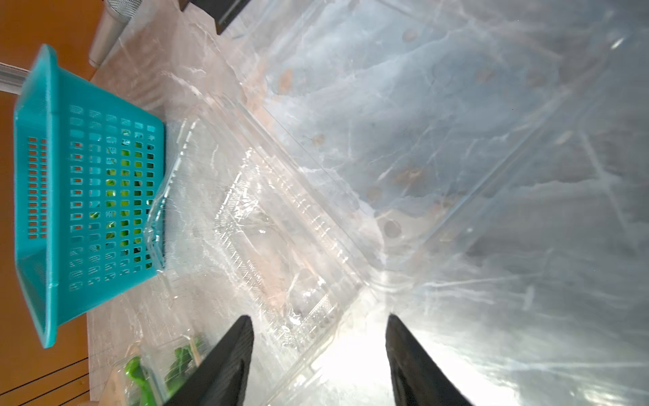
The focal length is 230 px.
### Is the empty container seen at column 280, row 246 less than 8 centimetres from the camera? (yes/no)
no

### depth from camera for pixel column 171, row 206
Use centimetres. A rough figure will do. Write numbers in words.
thirty centimetres

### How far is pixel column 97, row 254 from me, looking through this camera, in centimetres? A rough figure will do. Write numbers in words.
twenty-four centimetres

